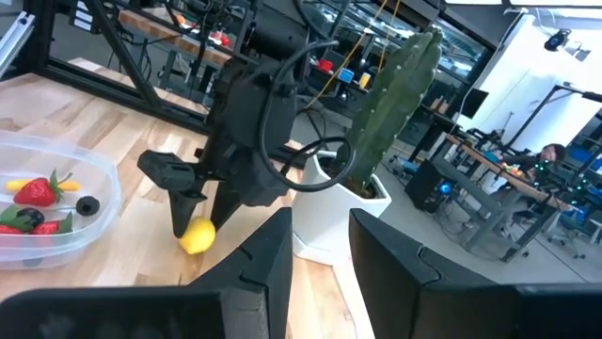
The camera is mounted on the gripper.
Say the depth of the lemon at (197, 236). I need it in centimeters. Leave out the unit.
36.3

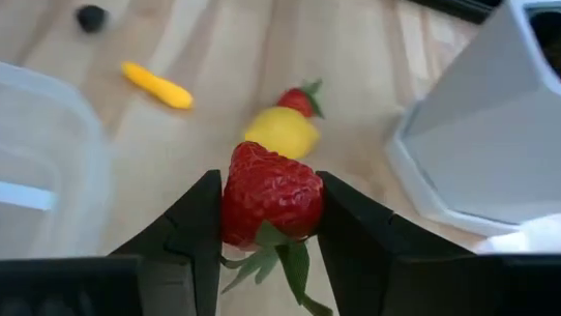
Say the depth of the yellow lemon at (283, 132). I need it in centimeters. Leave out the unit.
24.2

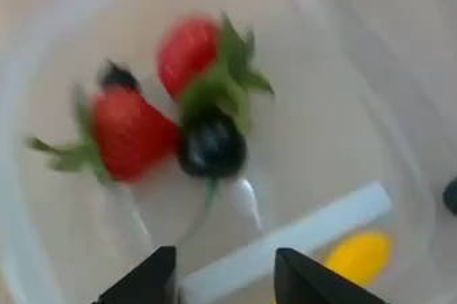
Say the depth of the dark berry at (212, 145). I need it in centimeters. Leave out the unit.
14.9

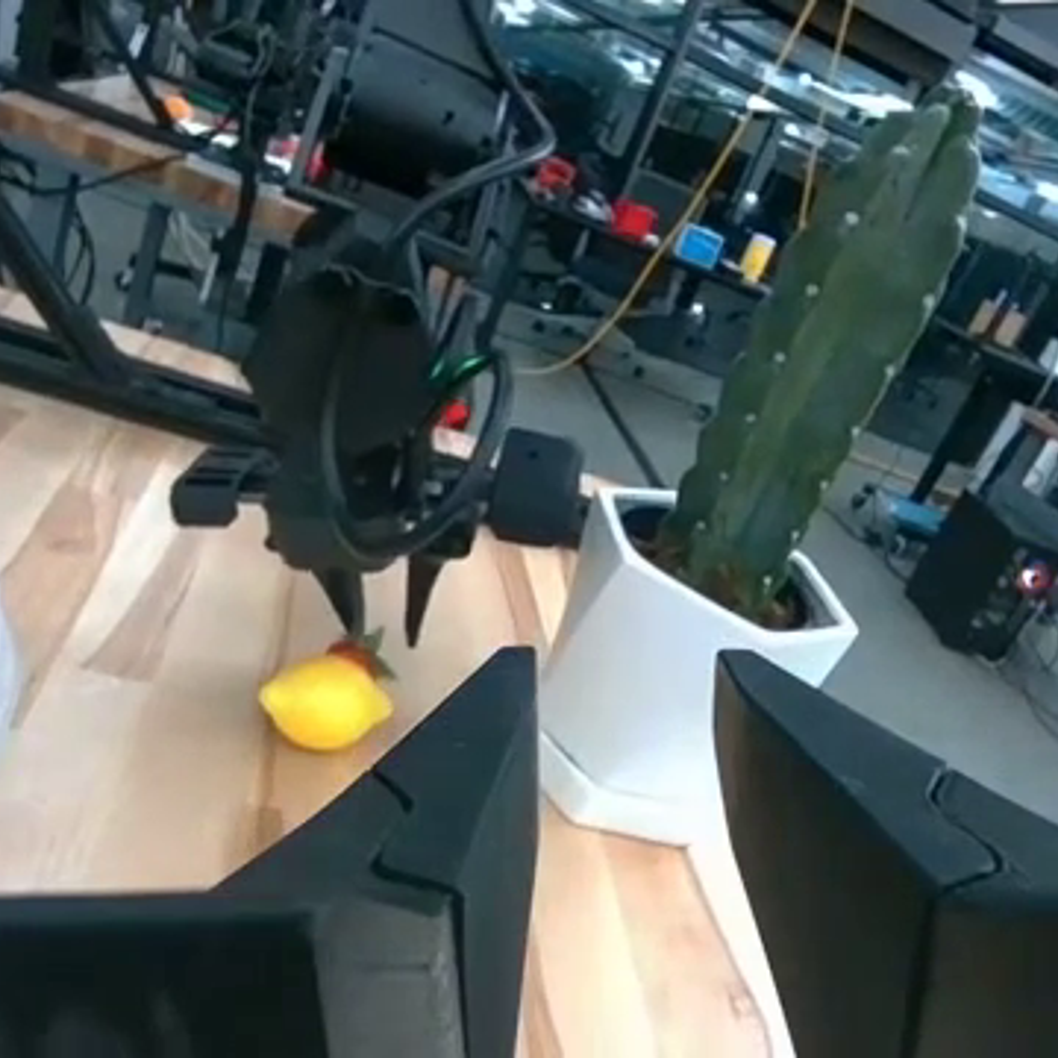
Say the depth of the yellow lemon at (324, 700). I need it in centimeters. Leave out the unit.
43.2

